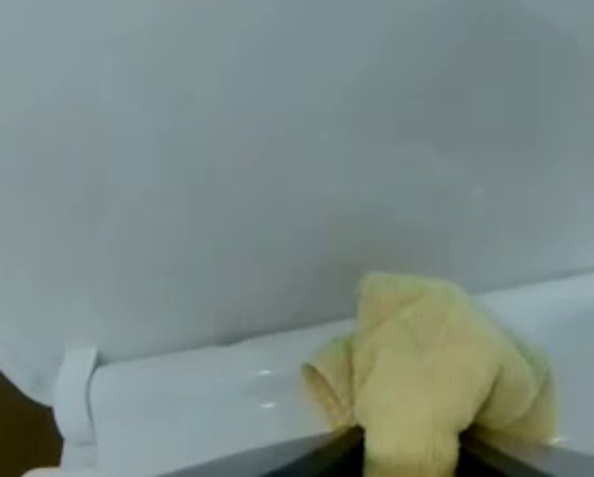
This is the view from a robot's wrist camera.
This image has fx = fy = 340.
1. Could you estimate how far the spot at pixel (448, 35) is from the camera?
8.3 centimetres
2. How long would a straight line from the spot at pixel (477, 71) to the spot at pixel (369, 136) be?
4.0 centimetres
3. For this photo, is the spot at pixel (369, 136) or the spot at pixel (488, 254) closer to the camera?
The spot at pixel (369, 136)
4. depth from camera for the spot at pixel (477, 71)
8.9 centimetres
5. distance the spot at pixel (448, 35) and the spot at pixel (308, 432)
13.5 centimetres
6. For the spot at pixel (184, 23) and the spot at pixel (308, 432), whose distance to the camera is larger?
The spot at pixel (308, 432)
